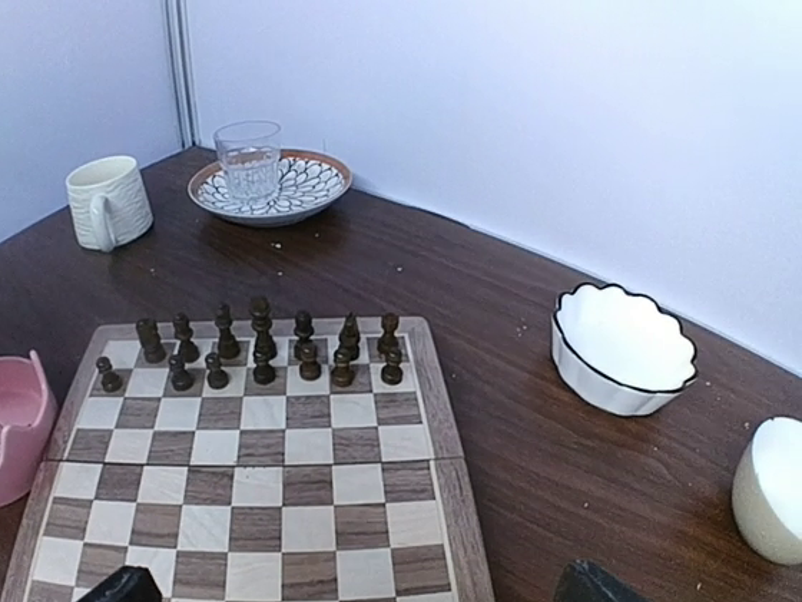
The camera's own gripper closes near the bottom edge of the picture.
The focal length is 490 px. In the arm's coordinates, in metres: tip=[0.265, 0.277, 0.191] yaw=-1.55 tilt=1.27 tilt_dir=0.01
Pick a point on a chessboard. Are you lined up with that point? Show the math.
Chessboard: at (297, 515)
Spot straight below the gripper: below the image
Offset right in the image: about -0.033 m
Offset up in the image: about 0.105 m
Image right, in the arm's axes = (cos(yaw), sin(yaw)) = (cos(-1.55), sin(-1.55)) = (0.021, -1.000)
Image up, in the arm's axes = (-sin(yaw), cos(yaw)) = (1.000, 0.021)
Move = offset right * image right + offset up * image up = -0.033 * (0.021, -1.000) + 0.105 * (1.000, 0.021) = (0.104, 0.035) m
New position = tip + move = (0.265, 0.277) + (0.104, 0.035) = (0.369, 0.312) m
Distance to move = sqrt(0.104^2 + 0.035^2) = 0.110 m
Lined up (within 0.02 m)? 0.110 >= 0.02, so no
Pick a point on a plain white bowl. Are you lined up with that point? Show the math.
Plain white bowl: at (622, 351)
Spot straight below the gripper: below the image
Offset right in the image: about 0.251 m
Offset up in the image: about 0.263 m
Image right, in the arm's axes = (cos(yaw), sin(yaw)) = (cos(-1.55), sin(-1.55)) = (0.021, -1.000)
Image up, in the arm's axes = (-sin(yaw), cos(yaw)) = (1.000, 0.021)
Move = offset right * image right + offset up * image up = 0.251 * (0.021, -1.000) + 0.263 * (1.000, 0.021) = (0.268, -0.245) m
New position = tip + move = (0.265, 0.277) + (0.268, -0.245) = (0.533, 0.032) m
Distance to move = sqrt(0.268^2 + (-0.245)^2) = 0.363 m
Lined up (within 0.02 m)? 0.363 >= 0.02, so no
